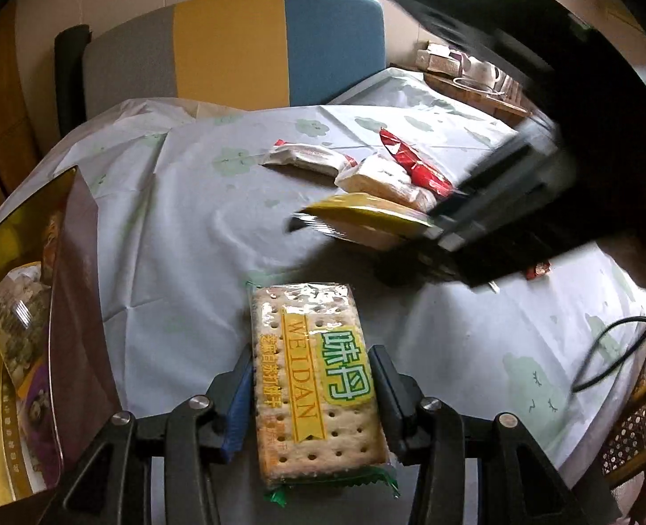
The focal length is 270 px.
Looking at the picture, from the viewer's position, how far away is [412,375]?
12.4 centimetres

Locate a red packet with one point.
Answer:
[414, 166]

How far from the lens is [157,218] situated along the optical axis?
191mm

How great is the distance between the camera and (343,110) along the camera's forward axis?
401 mm

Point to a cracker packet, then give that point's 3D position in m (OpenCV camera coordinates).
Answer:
(316, 381), at (-0.002, 0.046, 0.099)

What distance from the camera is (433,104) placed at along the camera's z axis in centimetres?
65.0

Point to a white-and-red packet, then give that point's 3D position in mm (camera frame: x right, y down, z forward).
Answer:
[307,158], at (-14, -98, 244)

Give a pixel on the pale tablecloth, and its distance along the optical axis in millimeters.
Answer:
(196,233), 182 millimeters

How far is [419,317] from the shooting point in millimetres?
149

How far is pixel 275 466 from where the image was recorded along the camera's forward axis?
0.074 metres

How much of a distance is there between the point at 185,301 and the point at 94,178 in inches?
10.68

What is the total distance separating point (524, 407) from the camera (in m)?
0.108

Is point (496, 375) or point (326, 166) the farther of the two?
point (326, 166)

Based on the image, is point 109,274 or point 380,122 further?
point 380,122

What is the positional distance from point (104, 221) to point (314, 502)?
27.1 cm

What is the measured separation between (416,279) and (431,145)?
26.7 cm

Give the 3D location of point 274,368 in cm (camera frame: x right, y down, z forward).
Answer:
(-1.9, 4.2, 10.0)

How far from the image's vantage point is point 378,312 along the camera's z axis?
14.9cm

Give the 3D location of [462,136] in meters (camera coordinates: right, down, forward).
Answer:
(0.240, -0.218, 0.390)

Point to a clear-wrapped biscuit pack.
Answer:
[387, 180]

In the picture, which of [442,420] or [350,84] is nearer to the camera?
[442,420]

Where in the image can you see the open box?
(76,305)

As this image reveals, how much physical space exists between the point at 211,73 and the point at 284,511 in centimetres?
99.7
